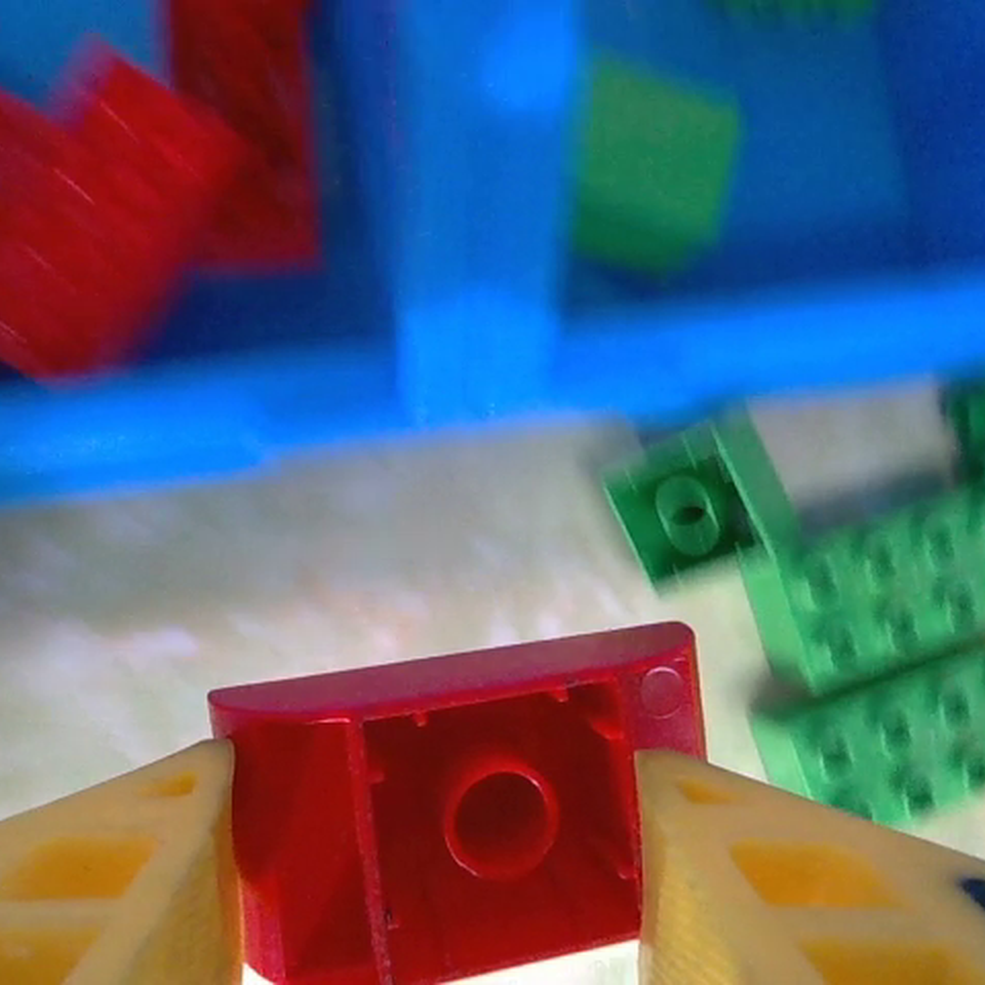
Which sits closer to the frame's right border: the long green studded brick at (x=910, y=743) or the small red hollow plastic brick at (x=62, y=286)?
the long green studded brick
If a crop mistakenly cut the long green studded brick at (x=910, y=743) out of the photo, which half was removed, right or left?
right
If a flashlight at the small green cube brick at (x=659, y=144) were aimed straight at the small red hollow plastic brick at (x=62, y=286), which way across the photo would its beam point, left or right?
left
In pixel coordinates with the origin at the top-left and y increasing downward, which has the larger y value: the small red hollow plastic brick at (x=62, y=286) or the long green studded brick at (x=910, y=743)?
the long green studded brick
